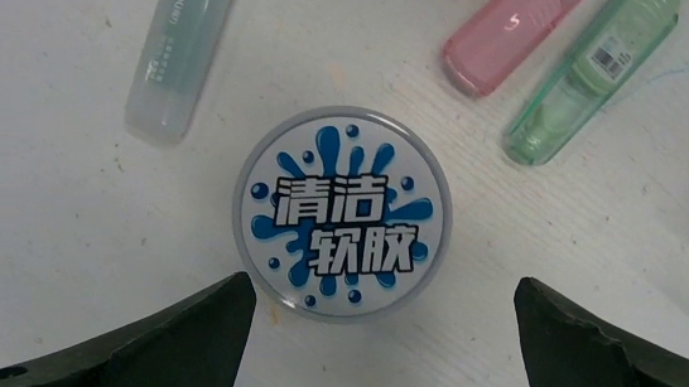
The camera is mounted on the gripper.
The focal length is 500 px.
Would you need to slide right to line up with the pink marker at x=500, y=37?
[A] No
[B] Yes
B
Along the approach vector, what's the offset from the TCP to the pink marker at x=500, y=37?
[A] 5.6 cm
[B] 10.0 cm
B
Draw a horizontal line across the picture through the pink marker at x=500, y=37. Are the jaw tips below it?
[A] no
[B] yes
B
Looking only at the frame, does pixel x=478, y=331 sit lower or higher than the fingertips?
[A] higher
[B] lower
B
